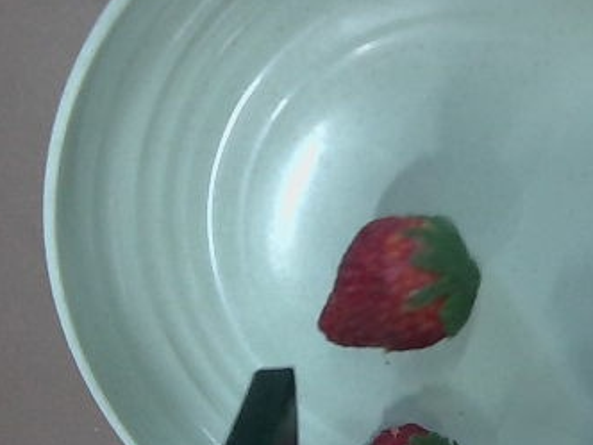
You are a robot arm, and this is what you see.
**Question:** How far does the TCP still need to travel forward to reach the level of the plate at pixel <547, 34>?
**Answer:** 3.5 cm

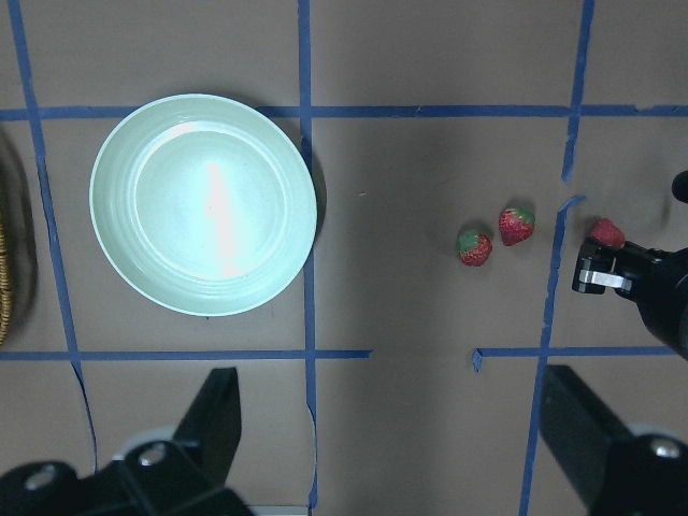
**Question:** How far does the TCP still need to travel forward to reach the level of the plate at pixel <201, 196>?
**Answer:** 30.7 cm

